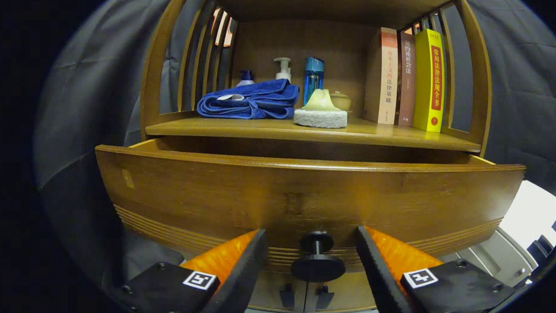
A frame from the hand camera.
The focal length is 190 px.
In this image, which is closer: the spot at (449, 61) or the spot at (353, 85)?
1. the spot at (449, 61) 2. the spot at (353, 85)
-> 1. the spot at (449, 61)
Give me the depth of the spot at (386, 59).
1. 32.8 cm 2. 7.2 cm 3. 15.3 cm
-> 1. 32.8 cm
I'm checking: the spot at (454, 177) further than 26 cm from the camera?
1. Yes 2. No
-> 2. No
